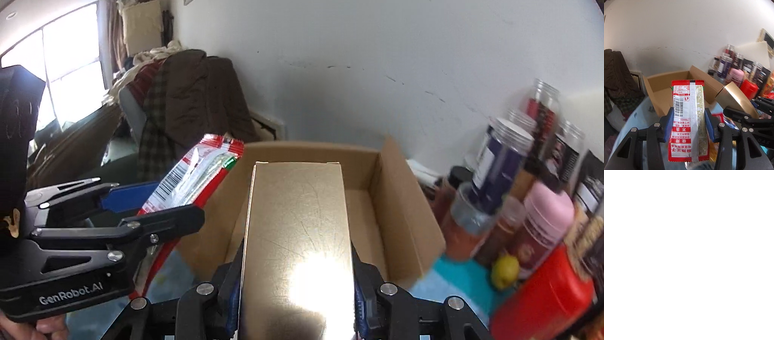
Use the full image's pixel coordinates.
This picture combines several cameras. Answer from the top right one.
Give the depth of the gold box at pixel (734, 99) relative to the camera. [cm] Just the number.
11.6
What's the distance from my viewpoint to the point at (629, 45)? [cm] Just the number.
62.1
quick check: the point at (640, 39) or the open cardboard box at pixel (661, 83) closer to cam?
open cardboard box at pixel (661, 83)
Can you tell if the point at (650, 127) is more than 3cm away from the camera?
Yes
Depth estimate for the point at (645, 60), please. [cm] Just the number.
68.6
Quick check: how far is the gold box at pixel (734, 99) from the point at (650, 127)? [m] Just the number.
0.126
